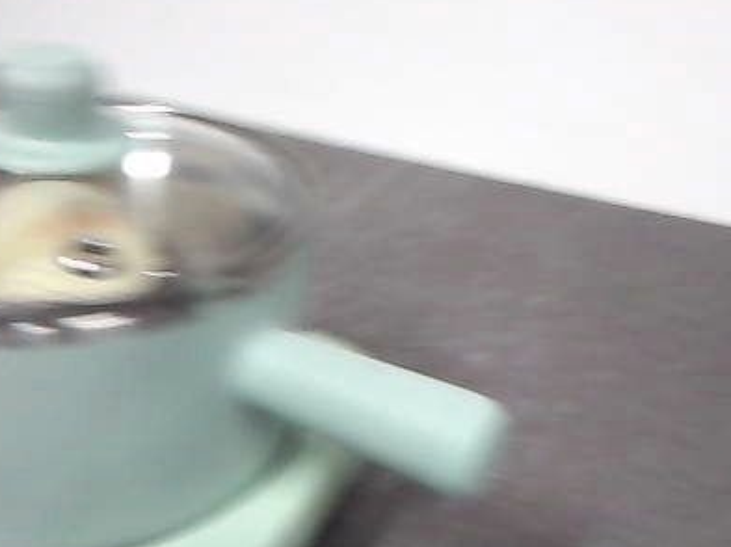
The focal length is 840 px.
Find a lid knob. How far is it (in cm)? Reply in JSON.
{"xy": [49, 129], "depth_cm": 24.9}
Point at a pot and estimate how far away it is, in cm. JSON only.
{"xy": [86, 367], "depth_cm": 22.5}
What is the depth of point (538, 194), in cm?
70.7
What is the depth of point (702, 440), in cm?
44.5
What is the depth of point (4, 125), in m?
0.25
